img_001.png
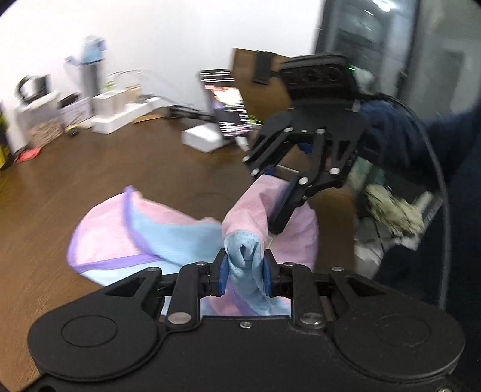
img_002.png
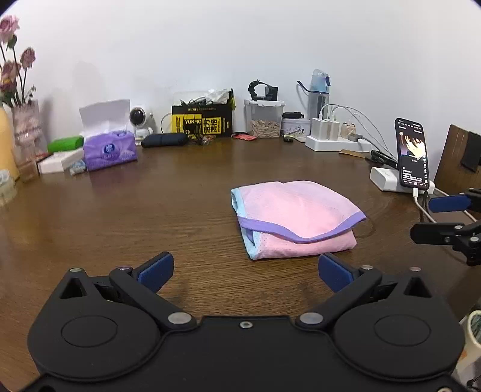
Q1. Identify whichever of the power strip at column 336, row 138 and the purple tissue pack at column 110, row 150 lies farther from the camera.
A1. the power strip

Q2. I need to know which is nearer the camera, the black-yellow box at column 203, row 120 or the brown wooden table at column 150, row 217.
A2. the brown wooden table

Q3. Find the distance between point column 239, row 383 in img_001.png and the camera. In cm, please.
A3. 3.4 cm

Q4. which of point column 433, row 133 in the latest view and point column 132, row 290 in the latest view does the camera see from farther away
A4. point column 433, row 133 in the latest view

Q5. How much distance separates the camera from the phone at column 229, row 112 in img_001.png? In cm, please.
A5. 40.2 cm

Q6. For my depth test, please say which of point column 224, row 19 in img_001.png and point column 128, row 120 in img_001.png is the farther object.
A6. point column 224, row 19 in img_001.png

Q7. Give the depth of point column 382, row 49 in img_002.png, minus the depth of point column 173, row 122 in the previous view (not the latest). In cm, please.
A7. 17.5 cm

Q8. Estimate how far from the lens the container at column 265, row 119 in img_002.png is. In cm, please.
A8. 68.7 cm

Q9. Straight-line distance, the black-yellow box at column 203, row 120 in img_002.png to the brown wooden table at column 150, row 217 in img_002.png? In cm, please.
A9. 45.8 cm

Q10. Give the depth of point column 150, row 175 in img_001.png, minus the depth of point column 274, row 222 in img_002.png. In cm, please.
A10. 10.7 cm

